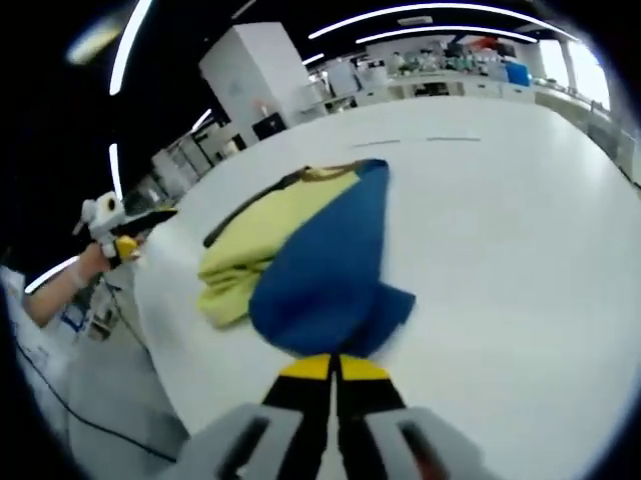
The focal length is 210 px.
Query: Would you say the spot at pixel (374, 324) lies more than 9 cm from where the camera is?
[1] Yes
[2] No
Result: 1
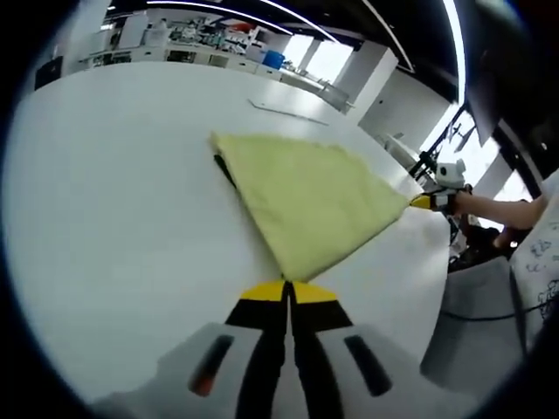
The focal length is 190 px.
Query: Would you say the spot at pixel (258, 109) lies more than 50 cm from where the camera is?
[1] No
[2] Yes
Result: 1
